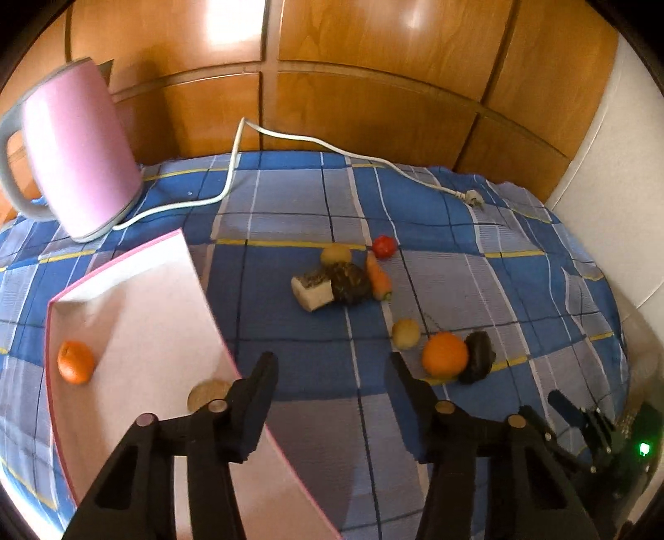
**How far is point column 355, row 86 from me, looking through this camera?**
309 mm

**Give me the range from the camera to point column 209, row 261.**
235 mm

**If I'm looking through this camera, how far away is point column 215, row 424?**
64 mm

